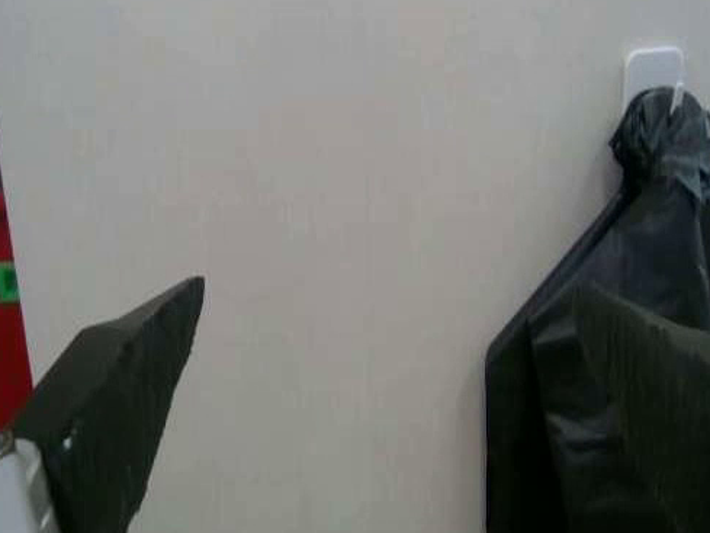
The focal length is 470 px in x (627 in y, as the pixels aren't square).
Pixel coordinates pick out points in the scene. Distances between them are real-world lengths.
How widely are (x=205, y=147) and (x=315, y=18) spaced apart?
0.13 meters

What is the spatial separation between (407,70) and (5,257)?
529 mm

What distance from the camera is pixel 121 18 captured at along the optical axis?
42.0cm

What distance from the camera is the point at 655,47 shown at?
1.393 feet

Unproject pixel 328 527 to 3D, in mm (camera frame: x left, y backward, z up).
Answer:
(26, -477, -203)

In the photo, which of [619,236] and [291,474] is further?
[291,474]

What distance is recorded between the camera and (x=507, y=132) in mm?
433

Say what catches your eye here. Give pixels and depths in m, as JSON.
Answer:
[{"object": "bag", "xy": [677, 234], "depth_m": 0.372}]

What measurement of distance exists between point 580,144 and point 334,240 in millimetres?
234

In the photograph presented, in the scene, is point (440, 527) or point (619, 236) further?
point (440, 527)

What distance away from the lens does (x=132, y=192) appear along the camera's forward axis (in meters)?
0.44

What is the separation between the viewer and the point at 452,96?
430mm

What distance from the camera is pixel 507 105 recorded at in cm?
43.1

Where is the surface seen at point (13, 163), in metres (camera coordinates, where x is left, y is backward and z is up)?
(0.318, -0.434, 0.072)

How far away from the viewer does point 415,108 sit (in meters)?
0.43

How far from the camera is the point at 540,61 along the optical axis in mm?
426

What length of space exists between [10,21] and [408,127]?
0.36 metres
